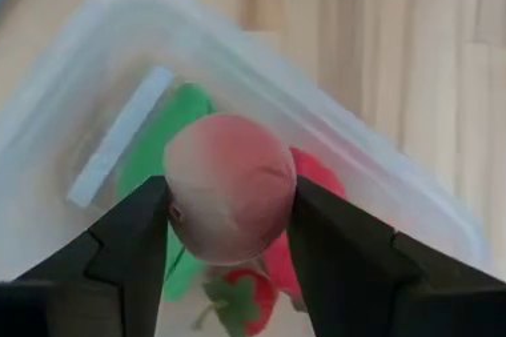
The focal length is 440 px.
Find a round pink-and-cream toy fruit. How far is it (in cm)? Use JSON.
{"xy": [229, 171], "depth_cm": 9.5}
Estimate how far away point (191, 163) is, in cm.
9.7
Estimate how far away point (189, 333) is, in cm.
24.0
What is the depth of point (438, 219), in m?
0.256
